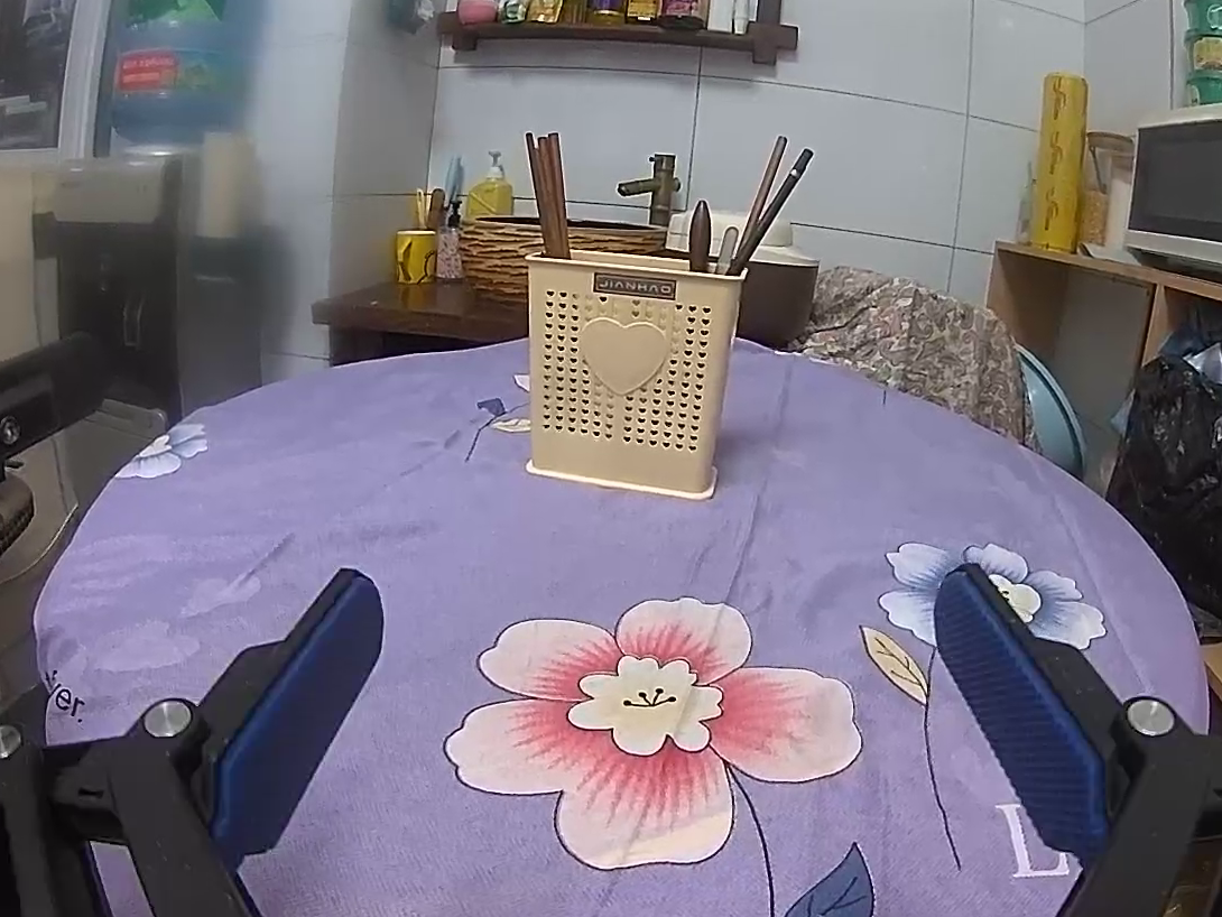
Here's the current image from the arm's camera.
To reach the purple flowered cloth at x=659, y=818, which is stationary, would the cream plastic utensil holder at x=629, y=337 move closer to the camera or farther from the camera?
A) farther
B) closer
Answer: B
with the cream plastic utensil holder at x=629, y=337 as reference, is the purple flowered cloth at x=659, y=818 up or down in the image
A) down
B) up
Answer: A
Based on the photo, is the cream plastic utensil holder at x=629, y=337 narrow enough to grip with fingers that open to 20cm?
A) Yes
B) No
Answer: A
